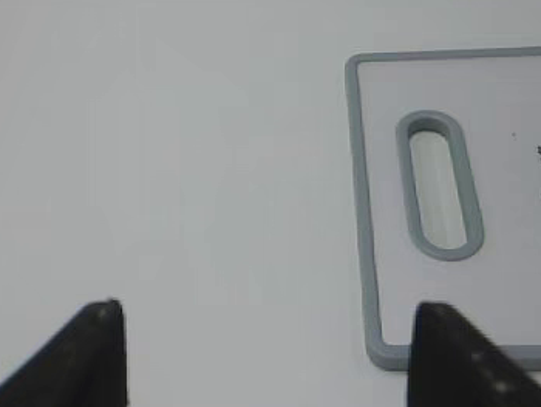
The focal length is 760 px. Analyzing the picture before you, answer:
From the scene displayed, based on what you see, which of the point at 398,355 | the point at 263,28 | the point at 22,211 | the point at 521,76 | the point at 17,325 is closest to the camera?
the point at 398,355

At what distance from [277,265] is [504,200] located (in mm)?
135

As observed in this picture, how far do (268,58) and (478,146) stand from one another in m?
0.161

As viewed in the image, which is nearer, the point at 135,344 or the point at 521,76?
the point at 135,344

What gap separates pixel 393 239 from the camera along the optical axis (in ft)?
1.395

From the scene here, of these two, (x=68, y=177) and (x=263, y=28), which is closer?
(x=68, y=177)

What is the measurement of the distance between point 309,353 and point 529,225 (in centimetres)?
14.3

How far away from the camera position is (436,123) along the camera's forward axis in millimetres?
476

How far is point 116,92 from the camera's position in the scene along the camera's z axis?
521 mm

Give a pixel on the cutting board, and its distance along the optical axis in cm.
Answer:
[527, 276], 40.5 cm

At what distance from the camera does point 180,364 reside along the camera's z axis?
390 mm

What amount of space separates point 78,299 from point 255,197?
0.117 metres

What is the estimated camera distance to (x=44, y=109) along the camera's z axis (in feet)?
1.688

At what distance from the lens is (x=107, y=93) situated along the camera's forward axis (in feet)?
1.707

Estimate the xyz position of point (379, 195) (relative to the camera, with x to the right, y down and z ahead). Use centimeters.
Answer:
(6.4, -0.5, 44.5)

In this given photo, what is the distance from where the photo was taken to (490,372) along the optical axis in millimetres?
96

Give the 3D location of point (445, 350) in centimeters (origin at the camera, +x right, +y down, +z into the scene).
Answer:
(2.3, 1.9, 10.2)

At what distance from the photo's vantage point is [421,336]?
0.368 ft
